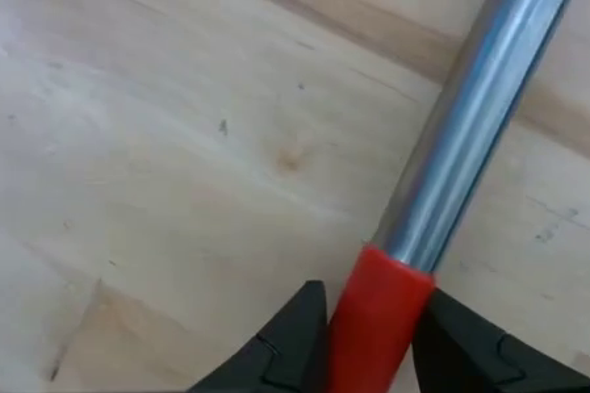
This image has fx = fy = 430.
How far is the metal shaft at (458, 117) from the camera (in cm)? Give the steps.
Physical size ≈ 1.3 cm
Opposite edges: (435, 106), (498, 137)
Size in pixels = √((498 - 435)² + (137 - 106)²) = 70 px
Distance from the camera = focal length × physical size / size in pixels = 430 × 1.3 / 70 = 8.0 cm
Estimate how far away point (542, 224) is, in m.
0.082
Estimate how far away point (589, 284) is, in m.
0.083
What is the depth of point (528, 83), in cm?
7.8
